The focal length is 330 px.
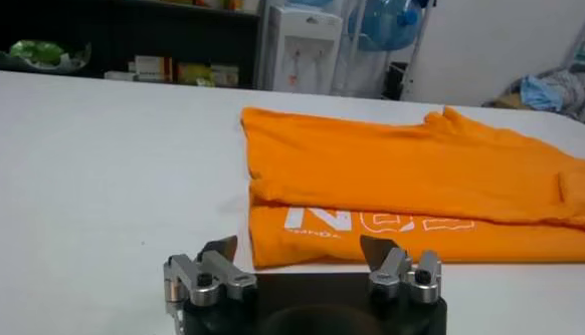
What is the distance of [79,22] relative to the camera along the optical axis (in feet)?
5.159

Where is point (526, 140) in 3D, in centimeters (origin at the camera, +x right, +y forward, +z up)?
(40.1, 57.4, 4.6)

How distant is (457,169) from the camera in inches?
17.67

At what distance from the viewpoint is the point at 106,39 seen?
163.1 centimetres

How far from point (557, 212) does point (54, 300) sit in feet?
1.563

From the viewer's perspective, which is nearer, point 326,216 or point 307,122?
point 326,216

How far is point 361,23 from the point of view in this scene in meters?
1.581

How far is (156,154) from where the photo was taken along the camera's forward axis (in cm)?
37.4

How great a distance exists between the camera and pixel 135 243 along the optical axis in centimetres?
25.5

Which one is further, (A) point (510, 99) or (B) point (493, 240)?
(A) point (510, 99)

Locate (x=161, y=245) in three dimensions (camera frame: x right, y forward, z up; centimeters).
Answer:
(-10.3, 25.8, -6.1)

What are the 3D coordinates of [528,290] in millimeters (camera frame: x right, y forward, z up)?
(191, 272, -100)

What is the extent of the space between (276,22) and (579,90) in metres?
1.998

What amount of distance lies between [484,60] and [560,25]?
1.648 ft

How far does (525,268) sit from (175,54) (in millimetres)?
1794

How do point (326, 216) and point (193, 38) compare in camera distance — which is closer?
point (326, 216)

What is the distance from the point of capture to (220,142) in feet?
1.383

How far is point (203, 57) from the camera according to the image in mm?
1768

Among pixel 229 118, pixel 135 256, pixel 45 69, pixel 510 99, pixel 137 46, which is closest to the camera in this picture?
pixel 135 256

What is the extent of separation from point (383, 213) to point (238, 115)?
279 millimetres

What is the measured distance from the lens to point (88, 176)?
0.322 metres

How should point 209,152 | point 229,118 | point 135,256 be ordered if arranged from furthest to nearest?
1. point 229,118
2. point 209,152
3. point 135,256

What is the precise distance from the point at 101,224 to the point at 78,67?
1.607 meters
